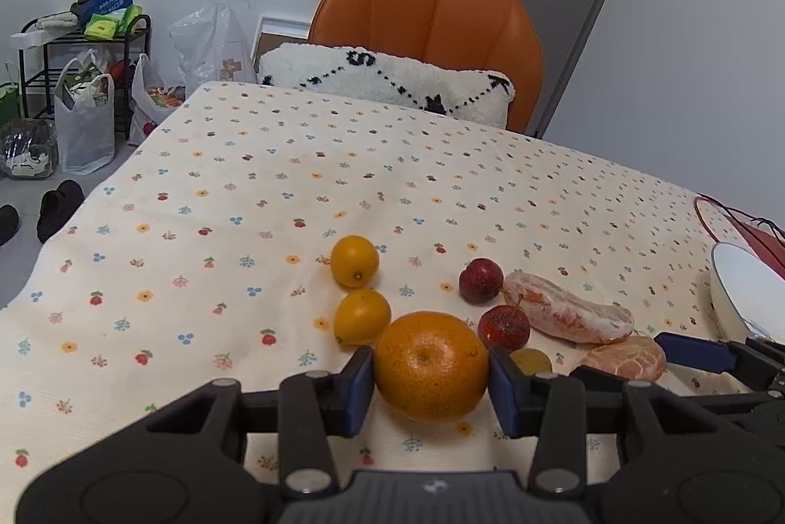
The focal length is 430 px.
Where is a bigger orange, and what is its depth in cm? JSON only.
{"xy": [431, 367], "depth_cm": 13.3}
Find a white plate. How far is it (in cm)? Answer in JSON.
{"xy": [751, 300], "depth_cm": 34.3}
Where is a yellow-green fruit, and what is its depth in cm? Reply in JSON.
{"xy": [532, 359], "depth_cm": 18.4}
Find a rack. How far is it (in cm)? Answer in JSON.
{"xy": [142, 30], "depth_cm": 123.0}
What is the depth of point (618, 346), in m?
0.227
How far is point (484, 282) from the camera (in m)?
0.226
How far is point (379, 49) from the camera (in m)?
0.741
